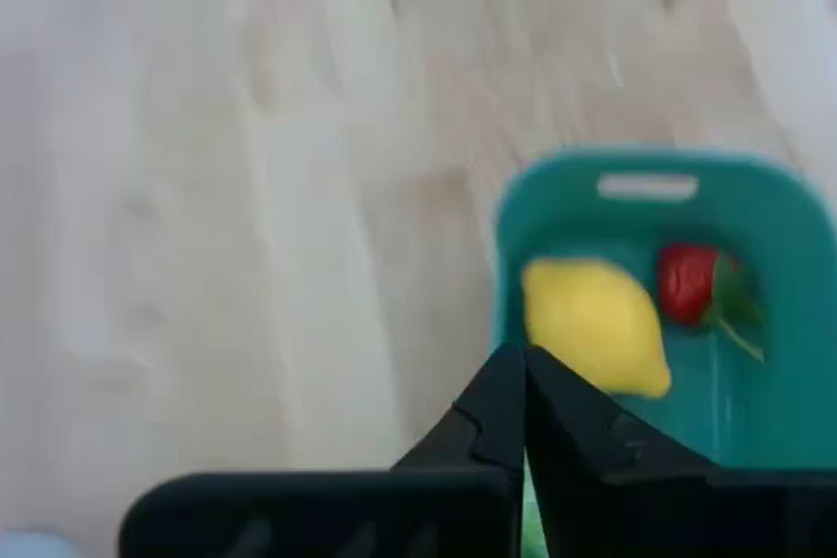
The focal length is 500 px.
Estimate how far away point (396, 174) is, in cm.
22.4
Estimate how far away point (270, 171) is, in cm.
22.7
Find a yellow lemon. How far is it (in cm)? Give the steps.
Pixel: (591, 316)
Edge pixels: (527, 328), (659, 328)
Size in pixels = 659 - 527 = 132 px
Actual size: about 4.5 cm
Depth = focal length * actual size / size in pixels = 500 * 4.5 / 132 = 17.0 cm
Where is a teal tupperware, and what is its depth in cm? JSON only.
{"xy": [763, 416], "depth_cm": 17.6}
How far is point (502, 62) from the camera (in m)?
0.235
